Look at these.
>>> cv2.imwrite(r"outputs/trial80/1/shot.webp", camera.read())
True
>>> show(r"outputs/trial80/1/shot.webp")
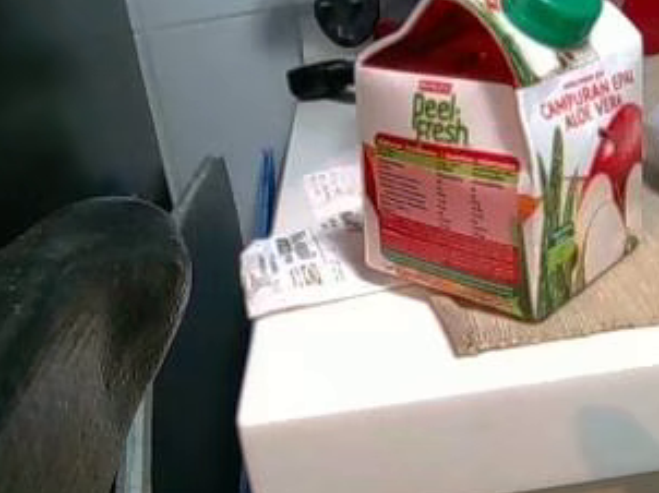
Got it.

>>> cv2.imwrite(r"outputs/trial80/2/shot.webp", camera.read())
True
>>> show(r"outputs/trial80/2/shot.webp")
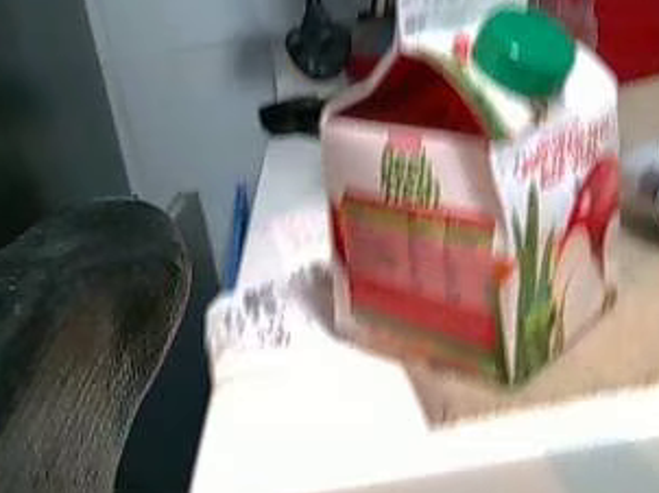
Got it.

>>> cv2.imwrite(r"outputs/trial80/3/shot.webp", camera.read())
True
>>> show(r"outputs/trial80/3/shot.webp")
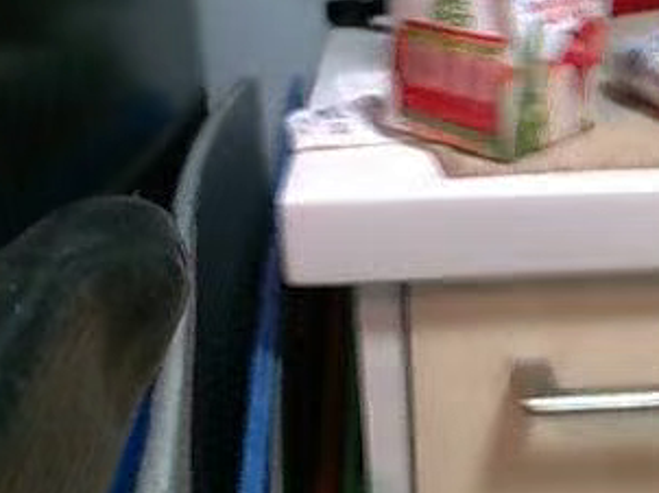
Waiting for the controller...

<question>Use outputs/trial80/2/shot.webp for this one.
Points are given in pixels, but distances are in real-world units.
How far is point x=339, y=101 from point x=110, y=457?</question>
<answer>6.9 inches</answer>
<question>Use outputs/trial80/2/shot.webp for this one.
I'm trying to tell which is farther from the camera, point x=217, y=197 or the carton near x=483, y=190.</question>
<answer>point x=217, y=197</answer>
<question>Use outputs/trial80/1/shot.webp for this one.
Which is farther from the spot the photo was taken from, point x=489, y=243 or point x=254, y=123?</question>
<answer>point x=254, y=123</answer>
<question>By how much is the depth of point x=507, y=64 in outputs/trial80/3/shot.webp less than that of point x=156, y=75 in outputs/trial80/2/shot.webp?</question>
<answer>17.1 inches</answer>
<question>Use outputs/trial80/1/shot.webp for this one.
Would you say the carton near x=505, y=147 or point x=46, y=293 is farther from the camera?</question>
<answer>the carton near x=505, y=147</answer>
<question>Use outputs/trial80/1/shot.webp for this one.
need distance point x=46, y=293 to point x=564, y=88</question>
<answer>7.5 inches</answer>
